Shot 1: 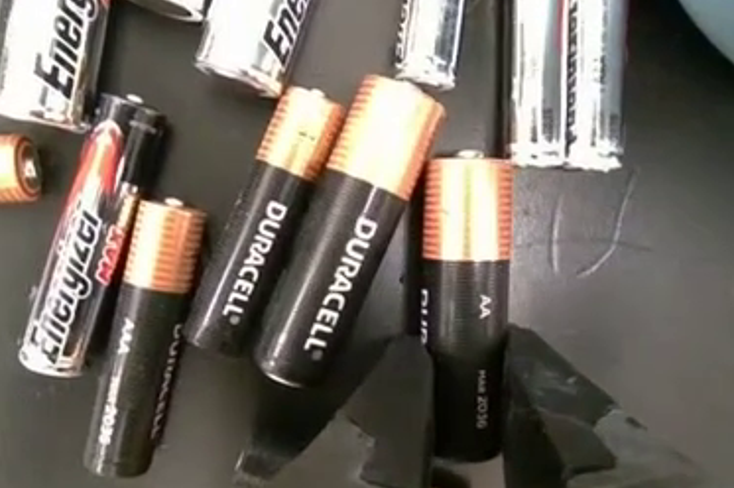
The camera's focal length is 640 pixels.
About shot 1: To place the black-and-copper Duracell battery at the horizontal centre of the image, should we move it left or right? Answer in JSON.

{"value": "right"}

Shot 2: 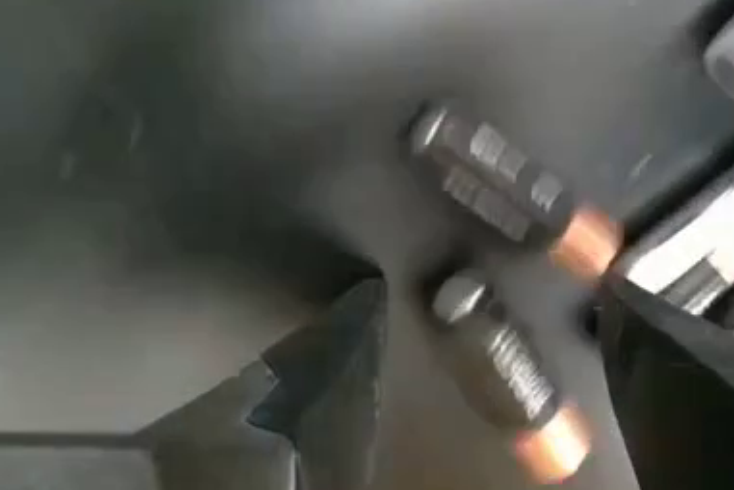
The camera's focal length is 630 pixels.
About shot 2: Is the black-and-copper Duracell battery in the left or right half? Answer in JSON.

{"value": "right"}

